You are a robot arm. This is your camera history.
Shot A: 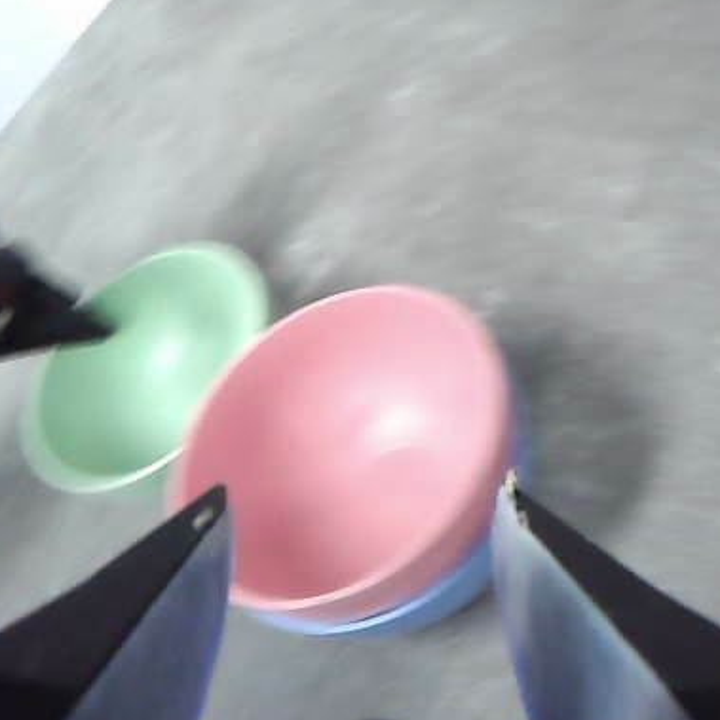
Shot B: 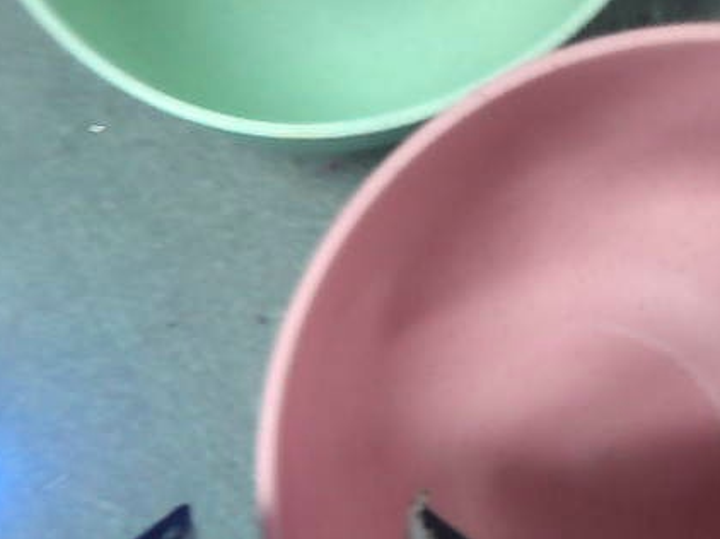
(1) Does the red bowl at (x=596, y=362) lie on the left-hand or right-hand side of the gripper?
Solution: Right!
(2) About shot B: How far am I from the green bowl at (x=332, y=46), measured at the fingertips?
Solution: I'd put it at 13.8 centimeters.
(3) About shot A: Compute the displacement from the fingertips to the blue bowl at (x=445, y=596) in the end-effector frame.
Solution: About 3.0 centimeters to the right, 12.9 centimeters down and 14.5 centimeters forward.
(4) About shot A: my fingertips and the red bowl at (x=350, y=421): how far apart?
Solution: Looks like 28.7 centimeters.
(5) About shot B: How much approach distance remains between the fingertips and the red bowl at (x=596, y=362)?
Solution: 7.2 centimeters in the pointing direction.
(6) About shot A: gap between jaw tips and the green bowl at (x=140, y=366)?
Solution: It measures 41.5 centimeters.
